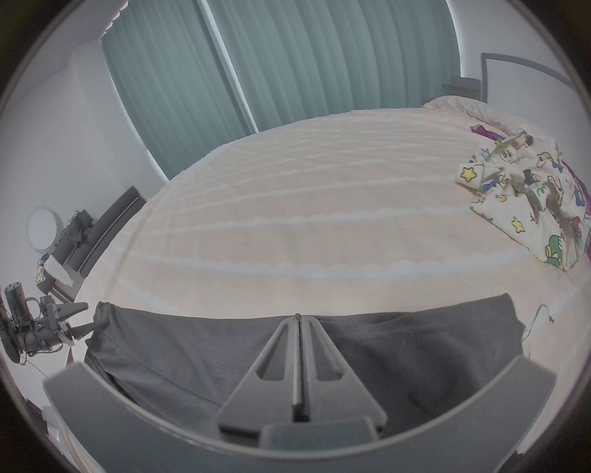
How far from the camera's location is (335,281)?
14.0 cm

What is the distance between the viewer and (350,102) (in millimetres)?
953

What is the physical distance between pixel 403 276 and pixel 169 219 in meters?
0.51

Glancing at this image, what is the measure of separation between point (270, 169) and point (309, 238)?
261mm

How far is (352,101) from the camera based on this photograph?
0.95 m

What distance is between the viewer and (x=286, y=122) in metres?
1.16

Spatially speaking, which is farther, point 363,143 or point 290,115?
point 290,115

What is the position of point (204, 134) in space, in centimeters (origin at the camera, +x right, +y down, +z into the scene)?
(-91.0, -103.0, 130.5)

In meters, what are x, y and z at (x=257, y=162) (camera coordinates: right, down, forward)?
(-0.112, -0.219, 0.442)

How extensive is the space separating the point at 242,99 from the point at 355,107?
2.997 ft

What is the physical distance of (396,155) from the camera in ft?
0.88

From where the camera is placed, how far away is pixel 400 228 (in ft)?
0.51

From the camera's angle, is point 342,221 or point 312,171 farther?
point 312,171

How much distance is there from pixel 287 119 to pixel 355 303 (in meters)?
1.45

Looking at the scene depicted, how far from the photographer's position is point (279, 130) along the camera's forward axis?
773 millimetres

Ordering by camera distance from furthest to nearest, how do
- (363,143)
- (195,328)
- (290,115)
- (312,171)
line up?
(290,115)
(363,143)
(312,171)
(195,328)

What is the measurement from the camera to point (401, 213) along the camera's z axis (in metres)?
0.17

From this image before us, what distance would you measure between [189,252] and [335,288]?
0.23 metres

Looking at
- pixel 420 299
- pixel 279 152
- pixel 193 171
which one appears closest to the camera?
pixel 420 299

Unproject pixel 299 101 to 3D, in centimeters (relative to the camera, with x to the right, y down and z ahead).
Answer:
(3.5, -104.9, 101.8)

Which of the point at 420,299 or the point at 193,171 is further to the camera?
the point at 193,171

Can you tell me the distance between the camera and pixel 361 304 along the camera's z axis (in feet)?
0.39

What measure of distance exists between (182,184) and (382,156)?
2.441 ft
